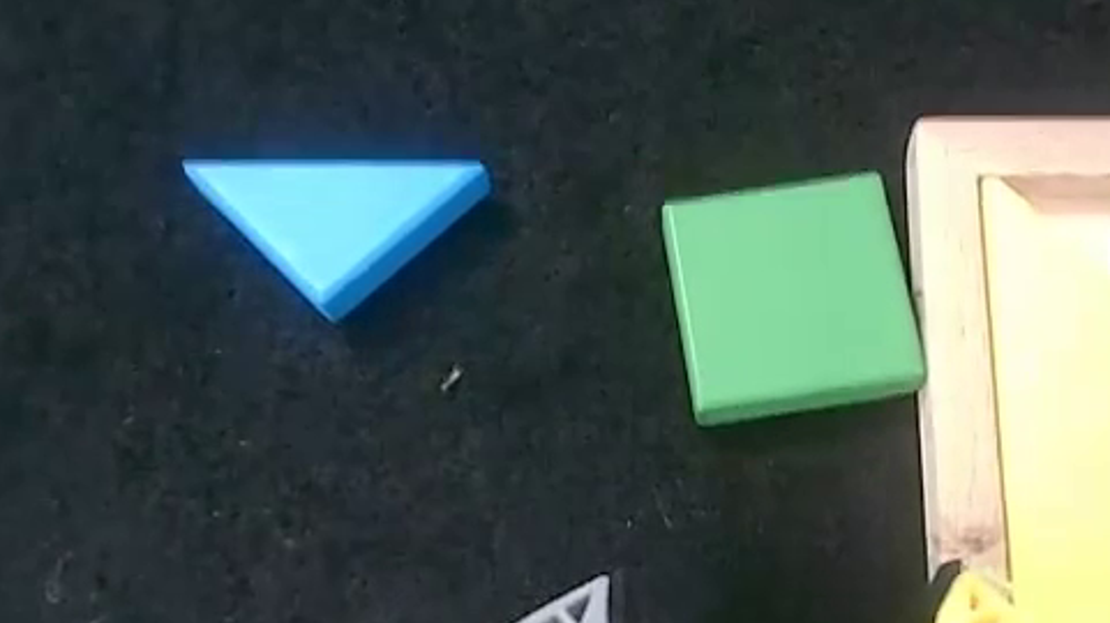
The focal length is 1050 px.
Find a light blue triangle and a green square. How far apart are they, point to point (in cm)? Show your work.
Light blue triangle: pixel (335, 218), depth: about 16.3 cm
Green square: pixel (790, 296), depth: about 15.9 cm
Offset across the image: about 7.1 cm
Depth offset = 16.3 - 15.9 = 0.4 cm
Distance = sqrt(offset across the image^2 + depth offset^2) = sqrt(7.1^2 + 0.4^2) = 7.1 cm
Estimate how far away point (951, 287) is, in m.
0.160
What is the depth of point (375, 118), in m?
0.176
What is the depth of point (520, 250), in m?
0.170
